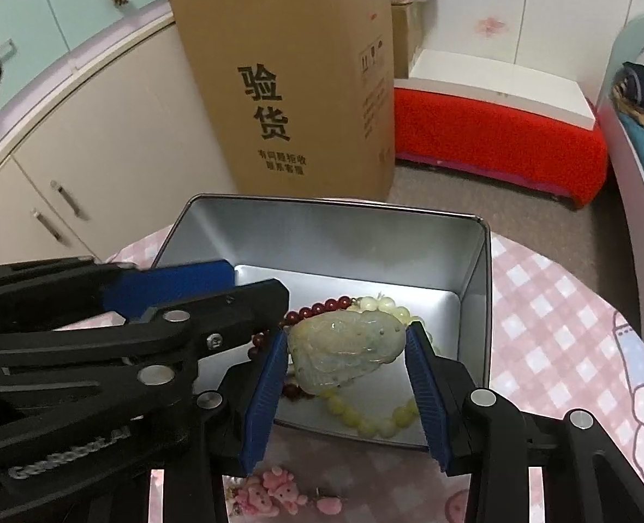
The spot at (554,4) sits 70.0 cm from the camera.
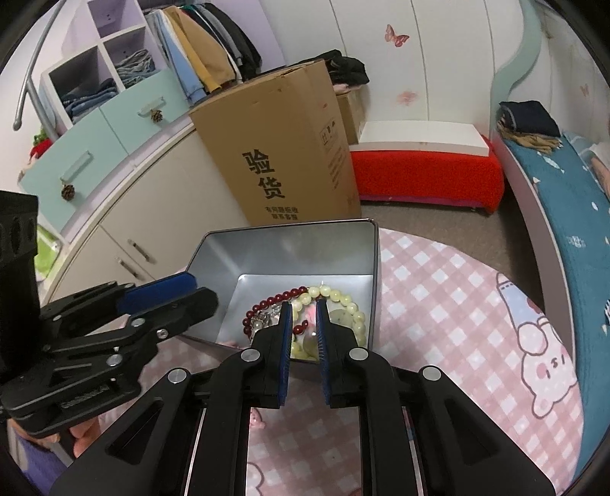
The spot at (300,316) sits 18.3 cm from the camera.
